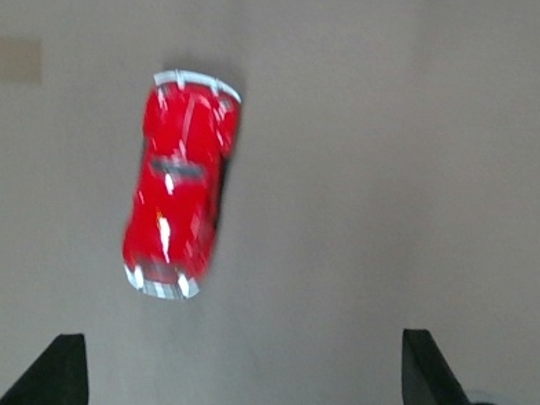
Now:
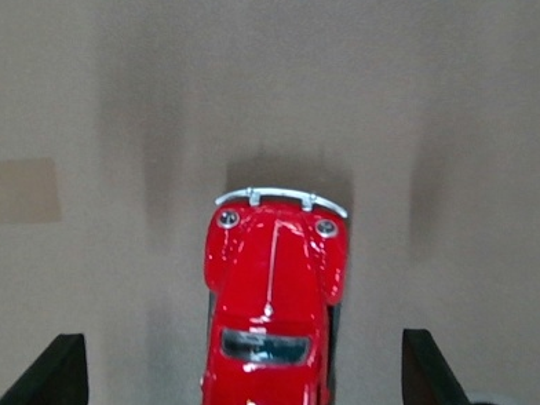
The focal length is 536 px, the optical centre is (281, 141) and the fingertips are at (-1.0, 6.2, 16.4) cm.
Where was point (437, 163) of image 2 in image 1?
[310, 74]
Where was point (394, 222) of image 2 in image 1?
[272, 110]
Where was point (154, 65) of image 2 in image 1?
out of view
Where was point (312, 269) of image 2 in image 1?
[213, 130]
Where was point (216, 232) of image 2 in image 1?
[153, 100]
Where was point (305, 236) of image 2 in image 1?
[211, 108]
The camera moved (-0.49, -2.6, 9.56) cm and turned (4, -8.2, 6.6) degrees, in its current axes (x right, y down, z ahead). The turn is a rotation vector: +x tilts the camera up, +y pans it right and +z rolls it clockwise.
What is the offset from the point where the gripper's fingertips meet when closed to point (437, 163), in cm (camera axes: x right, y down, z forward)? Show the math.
Same point in image 1: (310, 74)
Lens distortion: small
Without the rotation = (310, 74) rotated by (-4, 8.2, -6.6) degrees = (382, 104)
Parallax in y = 104 − 163 = -59 px
Pixels from centre = 104 − 141 = -37 px
Depth = (focal length × move down − pixels from centre × move ahead) ÷ parallax = (536 × (-2.6) − (-37) × 9.56) ÷ (-59) = (-1393.6 − (-353.72)) ÷ (-59) = -1039.88 ÷ (-59) = 17.6 cm
Right of the camera = (x − centre x) × depth ÷ focal length = (437 − 281) × 17.6 ÷ 536 = 5.1 cm
Down from the camera = (y − centre y) × depth ÷ focal length = (163 − 141) × 17.6 ÷ 536 = 0.7 cm
From the fingertips = (right, down, depth) − fingertips = (5.1, 0.7, 17.6) − (-1.0, 6.2, 16.4) = (6.1, -5.5, 1.2) cm
Would closing now pinch that exact spot? no
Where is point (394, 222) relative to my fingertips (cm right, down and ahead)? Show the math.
Same point in image 1: (272, 110)
Lens distortion: small
Without the rotation = (272, 110) rotated by (-4, 8.2, -6.6) degrees = (348, 144)
Parallax in y = 144 − 222 = -78 px
Pixels from centre = 144 − 141 = 3 px
Depth = (focal length × move down − pixels from centre × move ahead) ÷ parallax = (536 × (-2.6) − 3 × 9.56) ÷ (-78) = (-1393.6 − 28.68) ÷ (-78) = -1422.28 ÷ (-78) = 18.2 cm
Right of the camera = (x − centre x) × depth ÷ focal length = (394 − 281) × 18.2 ÷ 536 = 3.8 cm
Down from the camera = (y − centre y) × depth ÷ focal length = (222 − 141) × 18.2 ÷ 536 = 2.8 cm
From the fingertips = (right, down, depth) − fingertips = (3.8, 2.8, 18.2) − (-1.0, 6.2, 16.4) = (4.8, -3.4, 1.8) cm
Would closing now pinch that exact spot? no
